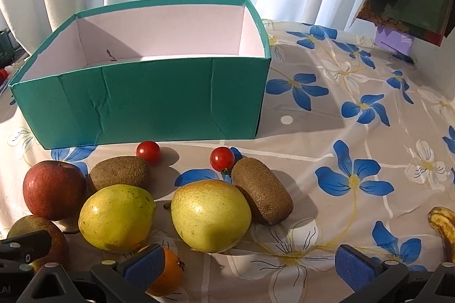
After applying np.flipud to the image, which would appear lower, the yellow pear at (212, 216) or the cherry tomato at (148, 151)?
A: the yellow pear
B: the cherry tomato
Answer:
B: the cherry tomato
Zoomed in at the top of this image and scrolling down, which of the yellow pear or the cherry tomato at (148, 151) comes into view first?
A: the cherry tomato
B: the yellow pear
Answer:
A: the cherry tomato
